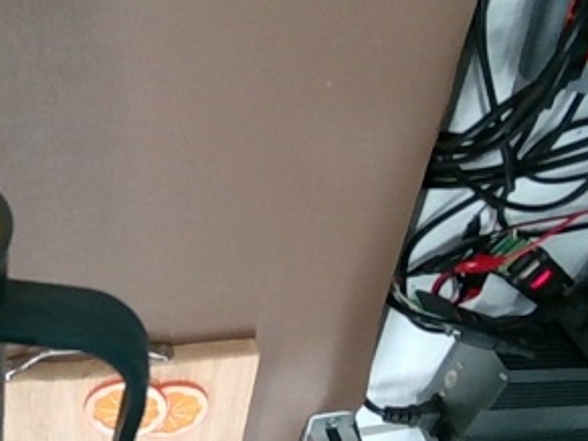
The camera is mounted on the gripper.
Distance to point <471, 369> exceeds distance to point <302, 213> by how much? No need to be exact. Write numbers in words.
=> one hundred thirty-seven millimetres
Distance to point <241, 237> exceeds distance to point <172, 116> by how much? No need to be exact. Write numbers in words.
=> seventy-two millimetres
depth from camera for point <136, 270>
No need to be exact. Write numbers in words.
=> four hundred seventy-eight millimetres
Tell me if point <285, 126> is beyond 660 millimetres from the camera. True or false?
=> false
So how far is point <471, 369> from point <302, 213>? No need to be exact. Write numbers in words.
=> two hundred twenty-four millimetres
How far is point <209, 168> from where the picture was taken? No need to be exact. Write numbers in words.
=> four hundred forty-eight millimetres
